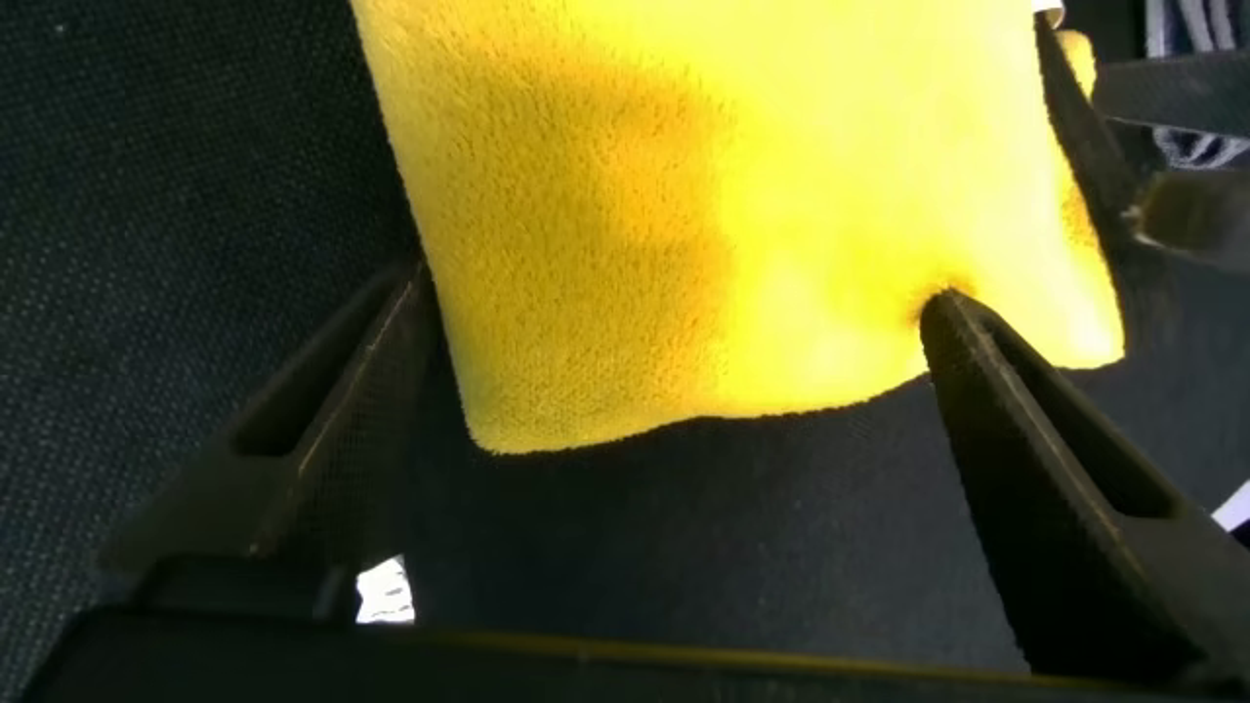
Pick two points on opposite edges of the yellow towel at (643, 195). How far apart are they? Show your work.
Real span ~ 12.0 cm
Edge pixels: (419, 231), (1054, 132)
Apparent span = sqrt((1054 - 419)**2 + (231 - 132)**2) = 643 px
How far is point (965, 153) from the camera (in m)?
0.114
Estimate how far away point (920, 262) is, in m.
0.117
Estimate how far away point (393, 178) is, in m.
0.124
